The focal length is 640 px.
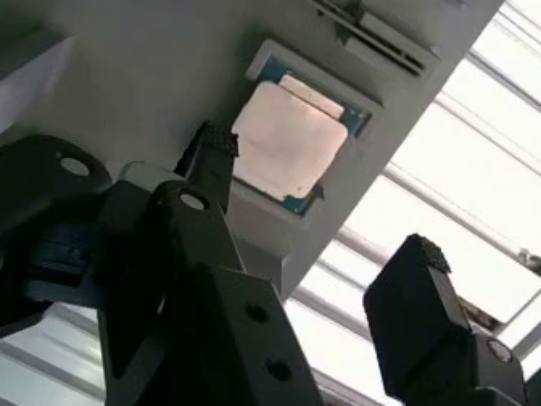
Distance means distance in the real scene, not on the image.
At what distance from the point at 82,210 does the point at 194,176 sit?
0.031 m

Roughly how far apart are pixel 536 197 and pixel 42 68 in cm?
22.5

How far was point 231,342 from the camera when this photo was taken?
0.263ft

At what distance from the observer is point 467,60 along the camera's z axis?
27.3 centimetres

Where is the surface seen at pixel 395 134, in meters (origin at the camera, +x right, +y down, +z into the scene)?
(0.054, -0.029, 0.280)

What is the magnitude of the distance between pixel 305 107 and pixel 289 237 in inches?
2.73

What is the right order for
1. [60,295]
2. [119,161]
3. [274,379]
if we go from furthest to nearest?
1. [119,161]
2. [60,295]
3. [274,379]

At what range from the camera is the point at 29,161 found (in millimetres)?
105

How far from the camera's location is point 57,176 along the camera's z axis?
105 mm

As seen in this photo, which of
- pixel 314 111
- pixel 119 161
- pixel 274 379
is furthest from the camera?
pixel 119 161

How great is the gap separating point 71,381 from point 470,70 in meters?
0.264

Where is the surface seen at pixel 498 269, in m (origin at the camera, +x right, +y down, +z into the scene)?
(0.114, 0.034, 0.316)

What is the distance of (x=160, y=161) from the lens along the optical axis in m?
0.287

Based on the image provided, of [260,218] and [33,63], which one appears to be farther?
[260,218]

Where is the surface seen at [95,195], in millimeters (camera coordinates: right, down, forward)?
(-29, -1, 107)

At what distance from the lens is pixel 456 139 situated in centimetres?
28.7

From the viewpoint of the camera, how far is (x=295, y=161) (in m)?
0.270

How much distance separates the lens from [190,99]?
27.5 centimetres

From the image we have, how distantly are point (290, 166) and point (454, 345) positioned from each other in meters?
0.155

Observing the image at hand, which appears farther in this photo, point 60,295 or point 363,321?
point 363,321

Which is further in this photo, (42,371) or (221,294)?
(42,371)

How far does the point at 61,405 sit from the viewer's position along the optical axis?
361 millimetres

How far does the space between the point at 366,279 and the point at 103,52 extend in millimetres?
163
